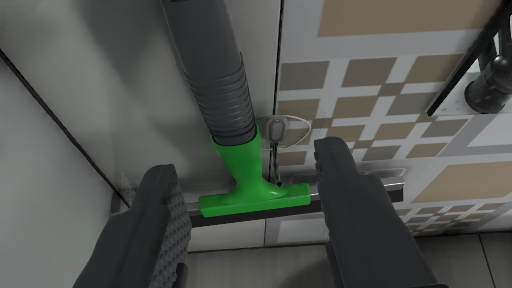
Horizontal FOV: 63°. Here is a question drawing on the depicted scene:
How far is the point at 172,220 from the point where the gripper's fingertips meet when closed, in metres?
0.033

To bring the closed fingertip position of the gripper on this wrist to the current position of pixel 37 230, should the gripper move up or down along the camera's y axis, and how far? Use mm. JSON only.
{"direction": "down", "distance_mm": 28}

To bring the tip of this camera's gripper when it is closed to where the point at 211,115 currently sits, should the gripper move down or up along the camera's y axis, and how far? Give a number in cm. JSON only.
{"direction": "up", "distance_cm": 2.8}

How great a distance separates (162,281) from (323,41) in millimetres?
125

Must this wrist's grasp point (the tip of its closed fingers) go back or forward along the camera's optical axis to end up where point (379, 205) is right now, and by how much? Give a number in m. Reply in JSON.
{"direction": "back", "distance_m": 0.049}

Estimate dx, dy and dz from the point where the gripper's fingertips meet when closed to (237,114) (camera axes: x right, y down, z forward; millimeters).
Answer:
(-6, -28, 38)

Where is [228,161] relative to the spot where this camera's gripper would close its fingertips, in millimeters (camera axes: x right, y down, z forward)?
(-13, -5, 84)

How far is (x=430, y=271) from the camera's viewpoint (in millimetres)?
82

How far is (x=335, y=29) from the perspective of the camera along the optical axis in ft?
0.598

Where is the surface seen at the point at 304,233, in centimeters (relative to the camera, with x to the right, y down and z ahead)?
(5.6, 10.4, 48.8)

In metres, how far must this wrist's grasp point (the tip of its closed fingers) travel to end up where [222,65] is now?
0.046

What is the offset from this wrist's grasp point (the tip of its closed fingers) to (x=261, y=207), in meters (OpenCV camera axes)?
(0.006, 0.032, 0.159)

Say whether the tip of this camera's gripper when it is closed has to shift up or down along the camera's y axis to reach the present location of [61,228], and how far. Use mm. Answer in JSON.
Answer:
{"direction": "down", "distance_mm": 32}

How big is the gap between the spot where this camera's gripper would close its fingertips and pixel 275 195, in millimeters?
151

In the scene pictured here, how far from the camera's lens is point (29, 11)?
6.37 inches

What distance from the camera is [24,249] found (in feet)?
0.637

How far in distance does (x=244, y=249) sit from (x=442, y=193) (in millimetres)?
252

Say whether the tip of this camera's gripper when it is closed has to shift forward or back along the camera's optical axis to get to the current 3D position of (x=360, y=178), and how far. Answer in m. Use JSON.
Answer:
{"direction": "back", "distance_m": 0.037}

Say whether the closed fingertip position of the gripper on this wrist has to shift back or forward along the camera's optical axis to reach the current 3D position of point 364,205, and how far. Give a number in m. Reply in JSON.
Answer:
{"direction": "back", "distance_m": 0.049}

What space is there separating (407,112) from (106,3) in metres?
0.177
